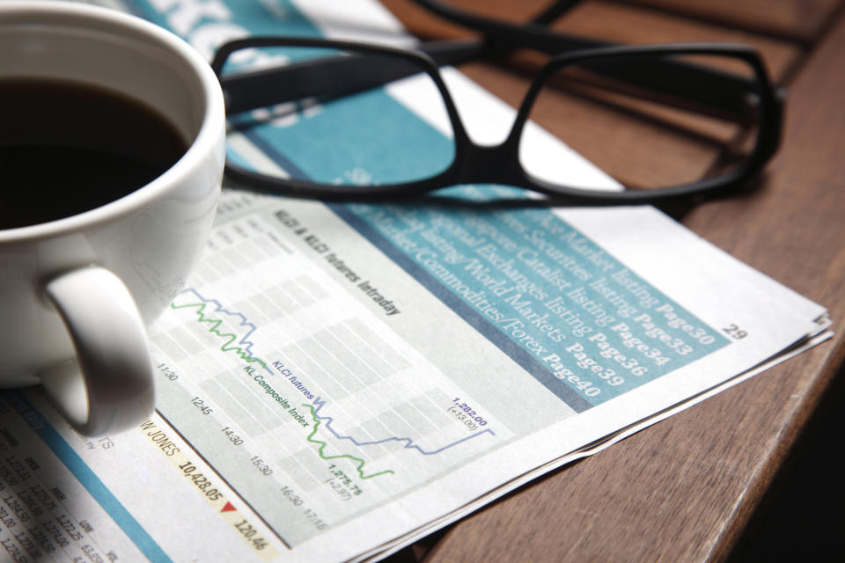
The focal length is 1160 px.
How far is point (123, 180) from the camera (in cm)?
23.0
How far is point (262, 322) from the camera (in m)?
0.248
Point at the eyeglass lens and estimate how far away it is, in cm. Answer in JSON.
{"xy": [342, 119], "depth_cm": 31.1}
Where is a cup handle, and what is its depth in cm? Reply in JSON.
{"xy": [99, 353], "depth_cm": 19.4}
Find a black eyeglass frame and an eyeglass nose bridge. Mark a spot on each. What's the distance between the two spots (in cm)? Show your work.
Black eyeglass frame: pixel (506, 151), depth: about 28.8 cm
Eyeglass nose bridge: pixel (490, 164), depth: about 29.1 cm
Offset across the image: about 0.5 cm
Depth offset = 29.1 - 28.8 = 0.3 cm
Straight-line distance = sqrt(offset across the image^2 + depth offset^2) = sqrt(0.5^2 + 0.3^2) = 0.6 cm
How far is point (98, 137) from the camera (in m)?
0.238
